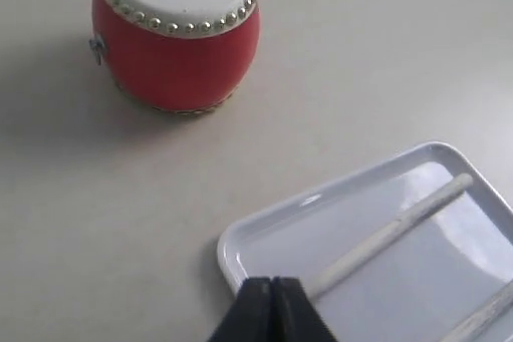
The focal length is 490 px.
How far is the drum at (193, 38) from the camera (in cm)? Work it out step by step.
True size ≈ 13.2 cm
Endpoints: (92, 38), (257, 38)
Size in pixels = 257 - 92 = 165 px
Distance from the camera = focal length × true size / size in pixels = 490 × 13.2 / 165 = 39.2 cm
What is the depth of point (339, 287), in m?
0.380
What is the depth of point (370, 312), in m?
0.373
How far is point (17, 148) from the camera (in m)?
0.401
